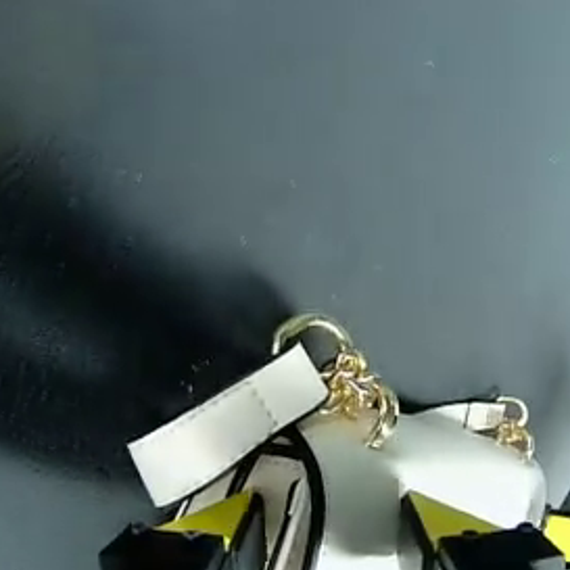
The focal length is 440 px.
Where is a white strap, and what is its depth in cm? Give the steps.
Location: (191, 449)
Edge pixels: (213, 399), (246, 455)
Size in pixels = sqrt((246 - 213)^2 + (455 - 399)^2) = 65 px
True size ≈ 1.6 cm
Depth = focal length * true size / size in pixels = 440 * 1.6 / 65 = 10.8 cm
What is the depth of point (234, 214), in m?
0.112
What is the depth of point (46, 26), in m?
0.063
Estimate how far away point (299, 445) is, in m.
0.110
